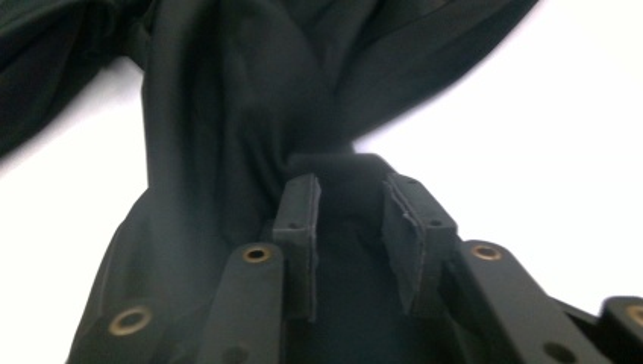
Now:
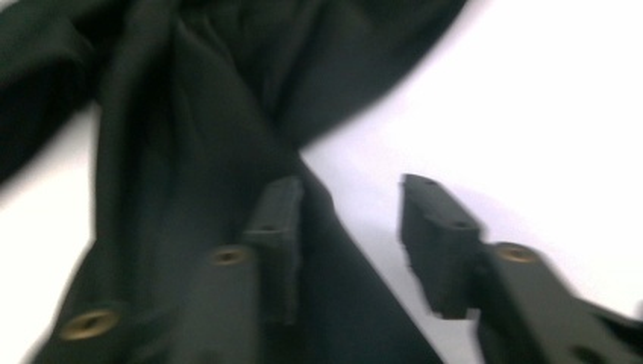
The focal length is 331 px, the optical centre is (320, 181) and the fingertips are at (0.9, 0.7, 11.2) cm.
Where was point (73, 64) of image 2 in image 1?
[105, 7]
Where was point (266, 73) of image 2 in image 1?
[327, 41]
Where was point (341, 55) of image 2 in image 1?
[411, 26]
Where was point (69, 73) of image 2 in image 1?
[98, 18]
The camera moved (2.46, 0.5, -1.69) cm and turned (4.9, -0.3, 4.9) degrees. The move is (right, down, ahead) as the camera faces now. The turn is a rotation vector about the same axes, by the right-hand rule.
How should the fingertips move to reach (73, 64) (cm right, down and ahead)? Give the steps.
In image 1: (105, 7)
Lens distortion: small
Corrected for the turn = (105, 7) rotated by (-4.9, 0.3, -4.9) degrees = (103, 60)
Shift in x = 103 − 73 = 30 px
Pixels from centre = 103 − 320 = -217 px
Depth = (focal length × move right − pixels from centre × move ahead) / shift = (331 × 2.46 − (-217) × (-1.69)) / 30 = (814.26 − 366.73) / 30 = 447.53 / 30 = 14.9 cm
Right of the camera ≈ -11.3 cm
Down from the camera ≈ -5.3 cm
From the fingertips = (right, down, depth) − fingertips = (-11.3, -5.3, 14.9) − (0.9, 0.7, 11.2) = (-12.2, -6.0, 3.7) cm
If I closed now, would that point be between the fingertips? no
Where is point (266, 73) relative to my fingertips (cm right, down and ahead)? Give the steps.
In image 1: (327, 41)
Lens distortion: small
Corrected for the turn = (327, 41) rotated by (-4.9, 0.3, -4.9) degrees = (318, 73)
Shift in x = 318 − 266 = 52 px
Pixels from centre = 318 − 320 = -2 px
Depth = (focal length × move right − pixels from centre × move ahead) / shift = (331 × 2.46 − (-2) × (-1.69)) / 52 = (814.26 − 3.38) / 52 = 810.88 / 52 = 15.6 cm
Right of the camera = (x − centre x) × depth / focal length = (266 − 320) × 15.6 / 331 = -2.5 cm
Down from the camera = (y − centre y) × depth / focal length = (73 − 181) × 15.6 / 331 = -5.1 cm
From the fingertips = (right, down, depth) − fingertips = (-2.5, -5.1, 15.6) − (0.9, 0.7, 11.2) = (-3.4, -5.8, 4.4) cm
If I closed now, would that point be between the fingertips? no
